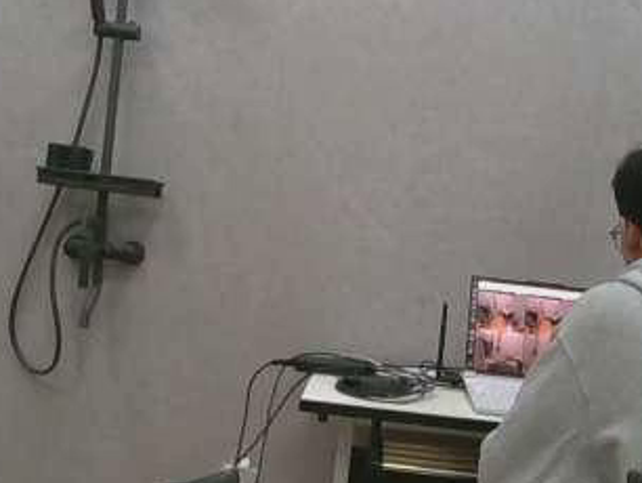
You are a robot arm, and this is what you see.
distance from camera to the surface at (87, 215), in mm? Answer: 2136 millimetres
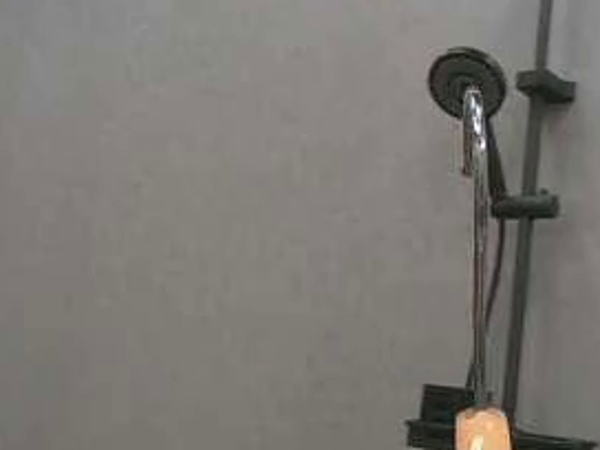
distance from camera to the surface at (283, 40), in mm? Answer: 1830 millimetres
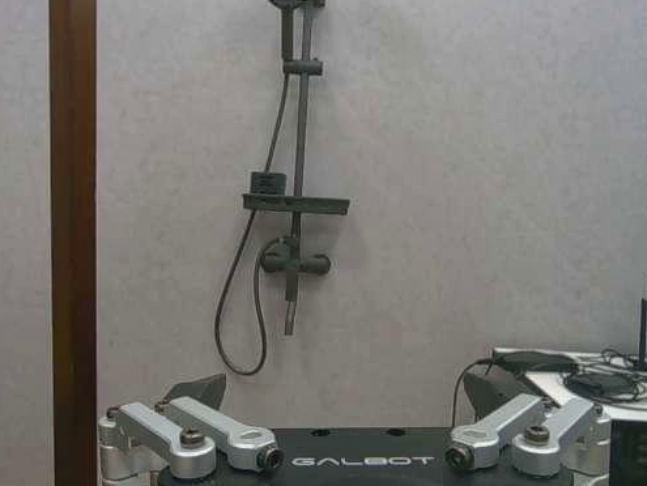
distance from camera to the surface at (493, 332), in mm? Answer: 1484 millimetres
